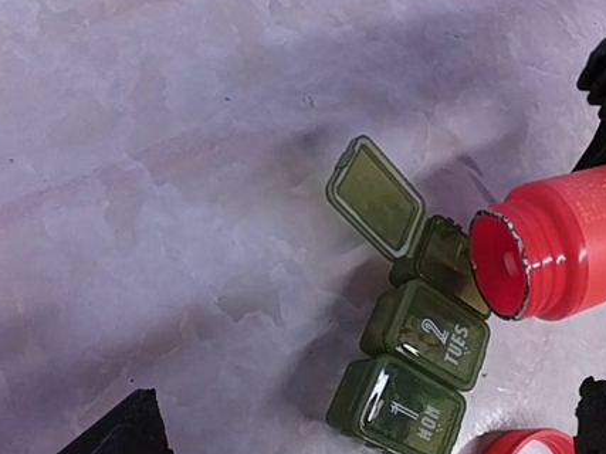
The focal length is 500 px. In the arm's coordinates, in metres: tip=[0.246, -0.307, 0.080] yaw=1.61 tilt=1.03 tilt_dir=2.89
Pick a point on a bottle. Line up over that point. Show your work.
Bottle: pixel (572, 241)
Where the gripper would land: (279, 421)
Offset right in the picture ≈ 0.076 m
Offset up in the picture ≈ 0.051 m
Picture right, in the arm's axes = (cos(yaw), sin(yaw)) = (cos(1.61), sin(1.61)) = (-0.039, 0.999)
Picture up, in the arm's axes = (-sin(yaw), cos(yaw)) = (-0.999, -0.039)
Move = offset right · picture right + offset up · picture up = 0.076 · (-0.039, 0.999) + 0.051 · (-0.999, -0.039) = (-0.054, 0.074) m
Target = tip + move = (0.246, -0.307) + (-0.054, 0.074) = (0.192, -0.233) m
Length of the move = √((-0.054)² + 0.074²) = 0.092 m
Lined up already (within 0.02 m)? 0.092 ≥ 0.02, so no
